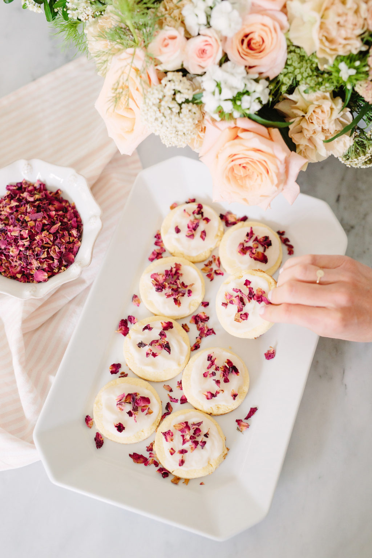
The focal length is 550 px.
how far away is the white icing on cookie located at <198, 452> from the camera in this shot
Report lengths in cm. Answer in a sentence.
Answer:
I'd say 51.8 cm.
how far away is the frosted cookie located at <190, 444> from the camera in this shot
Report lengths in cm. Answer in a sentence.
Answer:
I'd say 51.9 cm.
how far away is the point at <205, 456> from the camera in this shot
Report lengths in cm. Answer in a sentence.
Answer:
I'd say 51.9 cm.
how far away is the white rectangular platter from the camera in this shot
Report lengths in cm. Answer in a sentence.
Answer:
I'd say 56.3 cm.
how far away is the point at <309, 214> from the camera in this shot
Report lengths in cm. Answer in a sentence.
Answer:
I'd say 55.9 cm.
how far away is the point at <166, 49> from the camera in this shot
Report lengths in cm. Answer in a sentence.
Answer:
I'd say 37.5 cm.
